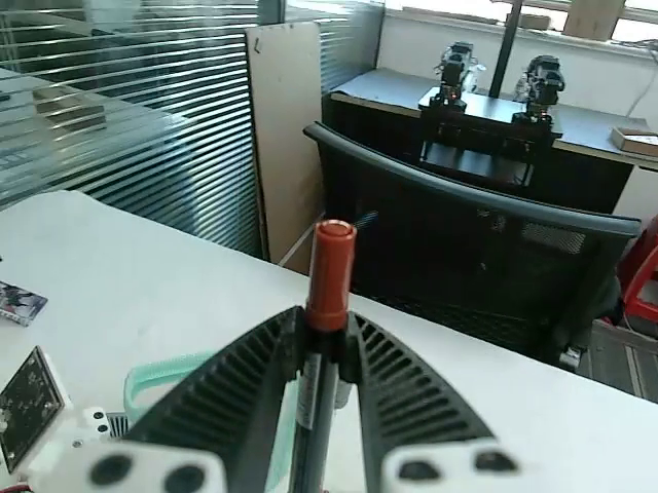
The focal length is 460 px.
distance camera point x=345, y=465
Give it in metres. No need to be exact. 0.43 m
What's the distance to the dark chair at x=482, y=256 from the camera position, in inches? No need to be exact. 26 in
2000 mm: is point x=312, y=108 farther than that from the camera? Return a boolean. false
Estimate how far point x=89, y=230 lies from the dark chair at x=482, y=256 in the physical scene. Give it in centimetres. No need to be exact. 57 cm
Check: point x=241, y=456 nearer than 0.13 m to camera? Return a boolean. true
